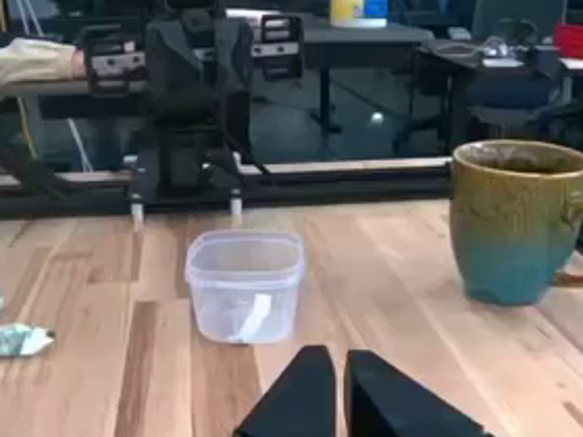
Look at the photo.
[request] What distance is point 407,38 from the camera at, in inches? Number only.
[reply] 49.9
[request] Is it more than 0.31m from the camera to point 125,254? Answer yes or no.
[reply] Yes
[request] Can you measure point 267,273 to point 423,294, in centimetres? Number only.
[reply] 15.9
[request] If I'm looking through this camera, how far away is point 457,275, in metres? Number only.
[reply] 0.586
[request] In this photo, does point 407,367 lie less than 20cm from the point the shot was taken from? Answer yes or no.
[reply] No
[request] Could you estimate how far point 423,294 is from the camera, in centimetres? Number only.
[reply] 54.9
